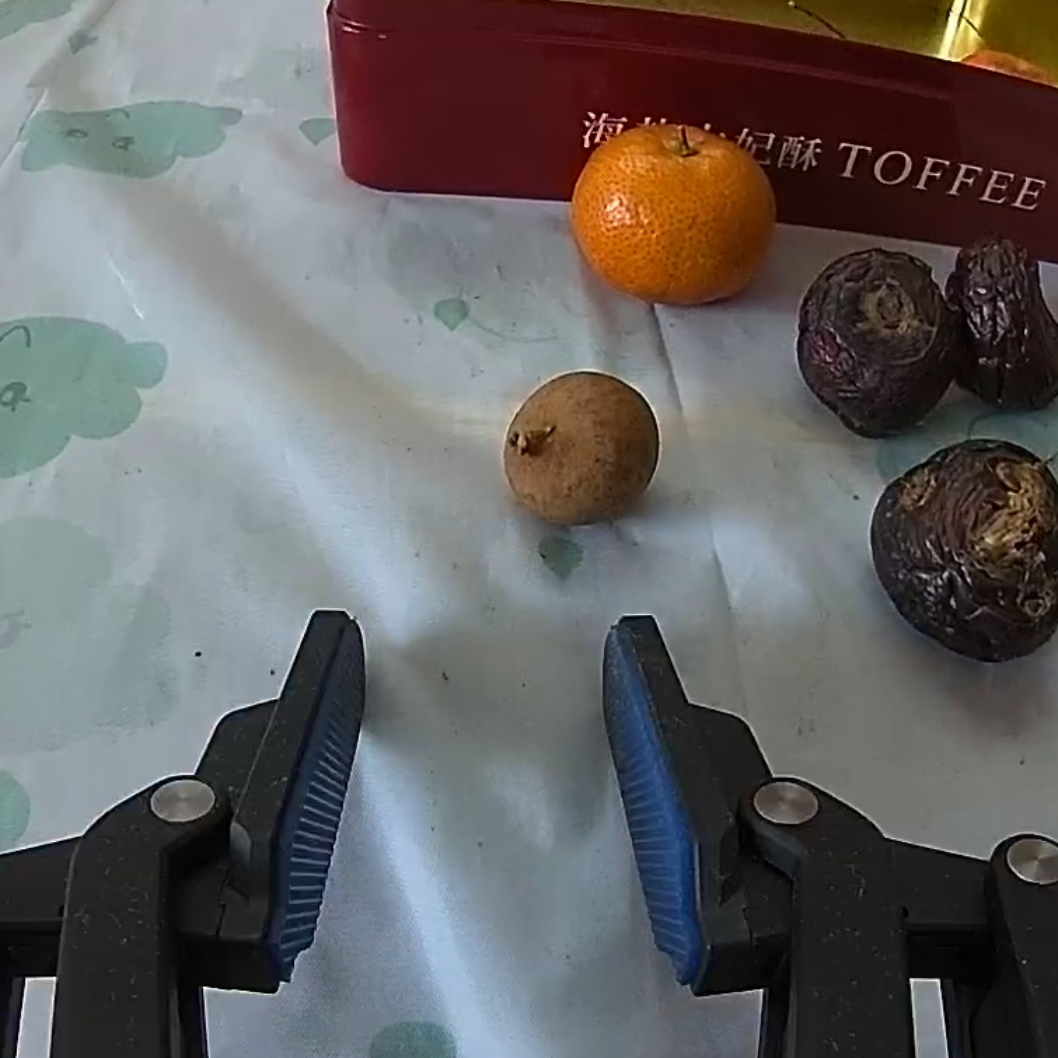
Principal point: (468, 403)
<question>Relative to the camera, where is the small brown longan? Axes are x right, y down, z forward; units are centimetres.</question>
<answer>(1.6, 0.3, 13.2)</answer>
